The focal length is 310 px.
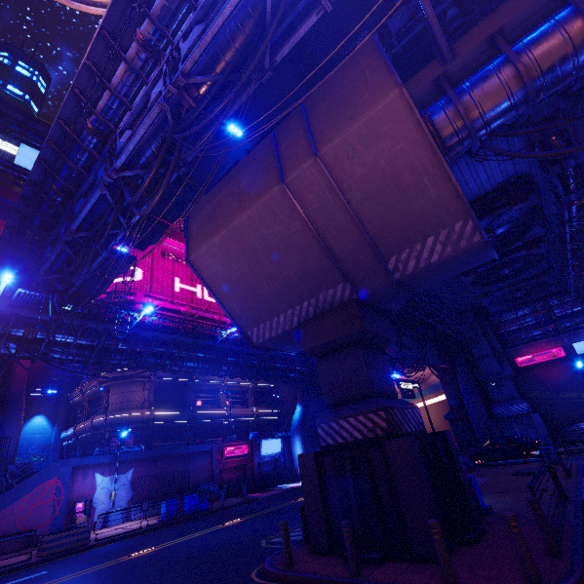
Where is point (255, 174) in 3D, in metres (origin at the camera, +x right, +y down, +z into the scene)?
(-1.38, -4.47, 11.78)

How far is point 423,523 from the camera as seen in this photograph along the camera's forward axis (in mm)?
7926

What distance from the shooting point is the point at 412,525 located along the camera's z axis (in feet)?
26.4

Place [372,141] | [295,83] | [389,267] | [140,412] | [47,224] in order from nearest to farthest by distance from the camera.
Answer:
1. [372,141]
2. [389,267]
3. [295,83]
4. [47,224]
5. [140,412]

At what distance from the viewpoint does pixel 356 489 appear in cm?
918

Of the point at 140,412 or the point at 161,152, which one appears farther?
the point at 140,412

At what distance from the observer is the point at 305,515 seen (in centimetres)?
1107

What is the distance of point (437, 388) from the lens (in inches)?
2382

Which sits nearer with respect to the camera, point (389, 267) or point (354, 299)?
point (389, 267)

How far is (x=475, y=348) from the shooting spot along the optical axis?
102 feet

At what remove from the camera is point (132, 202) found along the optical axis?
39.8 ft

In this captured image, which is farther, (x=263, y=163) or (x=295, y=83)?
(x=295, y=83)

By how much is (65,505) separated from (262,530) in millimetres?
15689

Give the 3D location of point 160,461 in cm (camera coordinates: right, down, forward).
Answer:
(-1138, 1463, 2668)

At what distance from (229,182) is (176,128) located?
109 inches

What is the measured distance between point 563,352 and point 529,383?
412 cm

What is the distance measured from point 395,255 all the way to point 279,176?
15.6 ft

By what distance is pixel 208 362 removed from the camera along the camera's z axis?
94.1ft

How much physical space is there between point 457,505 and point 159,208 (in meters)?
22.2

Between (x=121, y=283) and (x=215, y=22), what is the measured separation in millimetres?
33296

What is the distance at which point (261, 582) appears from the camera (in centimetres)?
849

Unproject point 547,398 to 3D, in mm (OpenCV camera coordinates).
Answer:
(23979, 9999, 29991)

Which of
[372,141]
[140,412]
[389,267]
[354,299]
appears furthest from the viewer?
[140,412]
